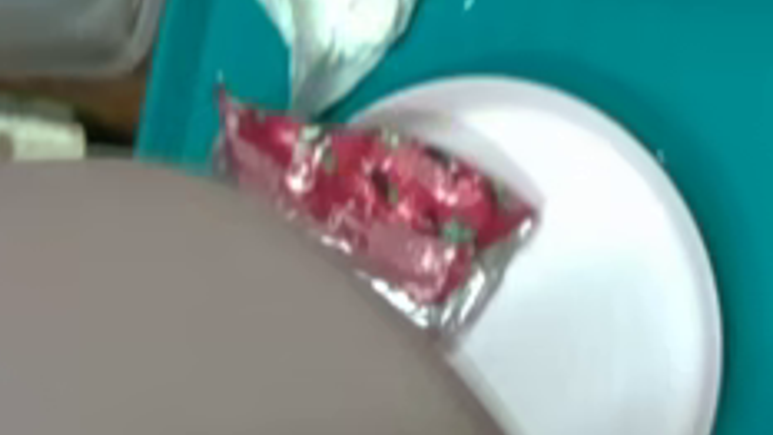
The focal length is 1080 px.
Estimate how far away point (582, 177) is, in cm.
37.2
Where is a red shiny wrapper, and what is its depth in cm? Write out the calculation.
Position in the image: (396, 204)
Edge pixels: (256, 106), (495, 280)
Size in pixels = sqrt((495 - 256)^2 + (280 - 106)^2) = 296 px
Actual size ≈ 10.6 cm
Distance = focal length * actual size / size in pixels = 1080 * 10.6 / 296 = 38.7 cm
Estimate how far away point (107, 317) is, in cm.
7.7
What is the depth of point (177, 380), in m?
0.076
